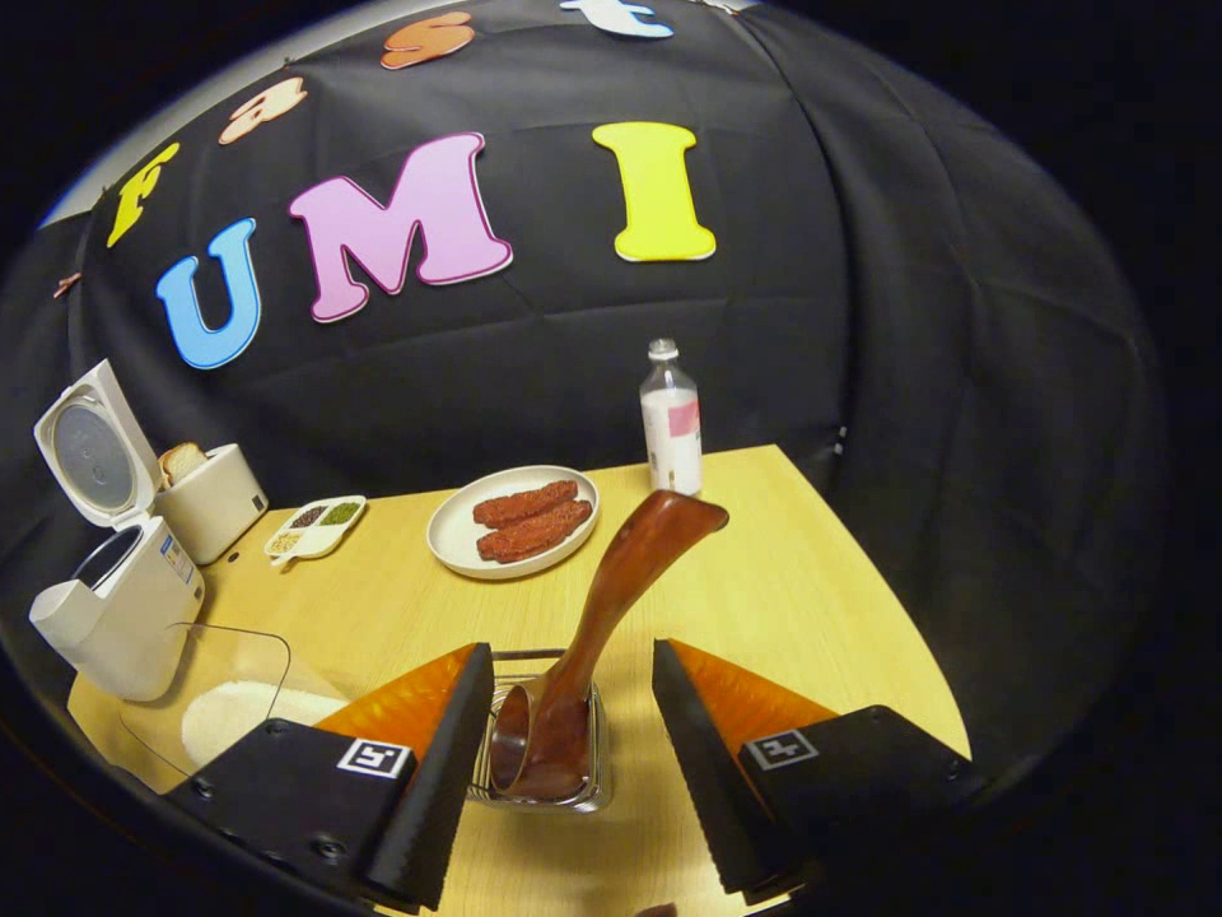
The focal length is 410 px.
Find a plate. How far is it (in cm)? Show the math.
Location: (453, 530)
Opposite edges: (430, 550), (597, 495)
Span in pixels = √((597 - 430)² + (550 - 495)²) = 176 px
True span ≈ 20.3 cm
Distance = focal length · true span / span in pixels = 410 · 20.3 / 176 = 47.3 cm
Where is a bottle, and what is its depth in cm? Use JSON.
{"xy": [668, 392], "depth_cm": 38.2}
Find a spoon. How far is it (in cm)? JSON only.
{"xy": [539, 734], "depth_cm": 13.3}
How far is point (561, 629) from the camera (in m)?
0.306
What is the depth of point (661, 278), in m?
0.547
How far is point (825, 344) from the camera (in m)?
0.587
